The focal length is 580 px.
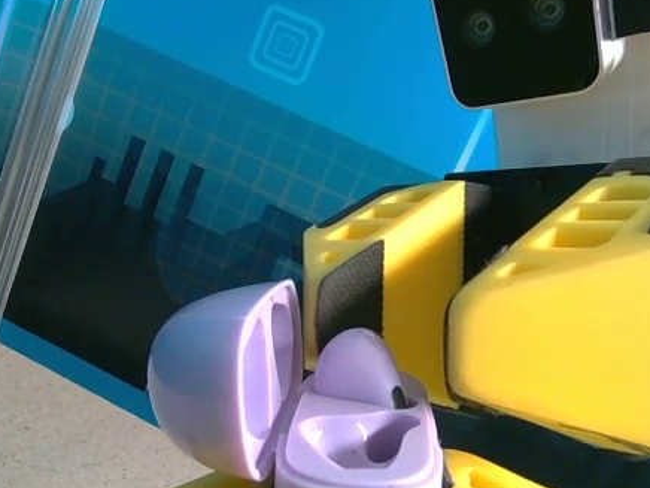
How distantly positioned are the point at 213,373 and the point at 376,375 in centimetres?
2.5

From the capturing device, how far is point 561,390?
84 mm

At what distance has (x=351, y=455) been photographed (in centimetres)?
7.1

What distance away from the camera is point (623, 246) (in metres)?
0.086

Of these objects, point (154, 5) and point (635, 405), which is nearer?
point (635, 405)

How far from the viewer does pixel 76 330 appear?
795 millimetres

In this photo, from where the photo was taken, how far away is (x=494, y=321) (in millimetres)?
83

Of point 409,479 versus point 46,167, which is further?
point 46,167

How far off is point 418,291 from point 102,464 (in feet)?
1.891

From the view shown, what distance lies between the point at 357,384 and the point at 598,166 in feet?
0.320

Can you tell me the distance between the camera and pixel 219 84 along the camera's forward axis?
721 mm

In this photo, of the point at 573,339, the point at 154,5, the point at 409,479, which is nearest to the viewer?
the point at 409,479

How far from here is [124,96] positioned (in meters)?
0.749

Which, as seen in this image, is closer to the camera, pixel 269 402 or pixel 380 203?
pixel 269 402

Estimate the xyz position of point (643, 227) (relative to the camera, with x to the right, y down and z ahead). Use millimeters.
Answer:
(51, -3, 91)

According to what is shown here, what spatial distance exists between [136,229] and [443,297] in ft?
2.244

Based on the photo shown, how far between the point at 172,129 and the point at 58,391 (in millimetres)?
344

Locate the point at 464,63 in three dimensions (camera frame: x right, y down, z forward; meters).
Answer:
(0.038, -0.049, 0.159)

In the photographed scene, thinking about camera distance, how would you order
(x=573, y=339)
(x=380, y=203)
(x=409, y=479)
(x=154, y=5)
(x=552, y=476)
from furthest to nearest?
(x=154, y=5) > (x=552, y=476) > (x=380, y=203) > (x=573, y=339) > (x=409, y=479)

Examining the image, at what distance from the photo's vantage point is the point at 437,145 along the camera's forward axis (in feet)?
2.198

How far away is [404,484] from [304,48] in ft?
2.243

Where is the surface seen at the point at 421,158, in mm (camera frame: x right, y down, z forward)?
(112, -98, 675)

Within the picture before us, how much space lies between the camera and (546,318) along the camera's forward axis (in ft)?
0.274
